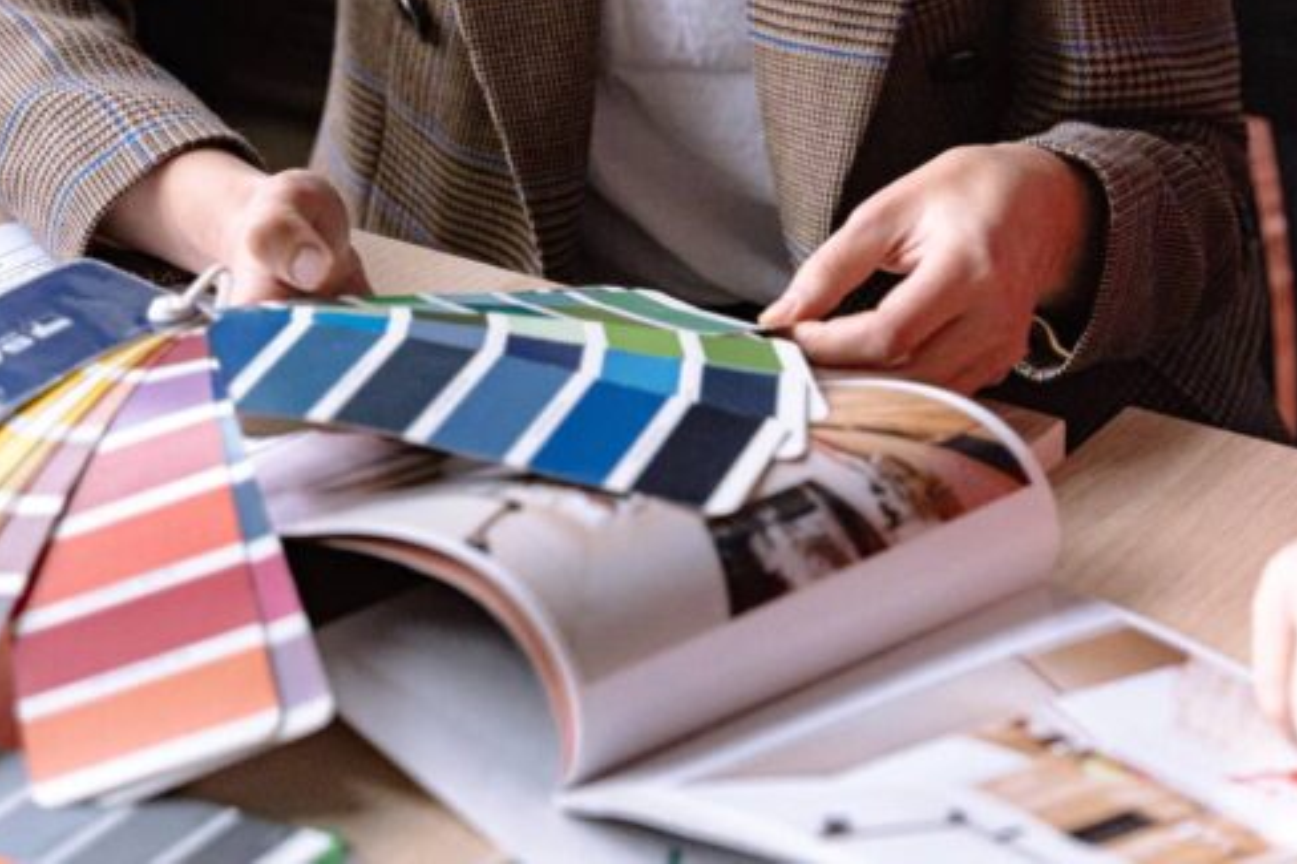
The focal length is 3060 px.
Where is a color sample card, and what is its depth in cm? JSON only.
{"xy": [535, 384], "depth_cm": 111.8}
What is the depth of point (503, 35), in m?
1.529
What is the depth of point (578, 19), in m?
1.539
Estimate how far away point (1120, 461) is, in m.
1.230
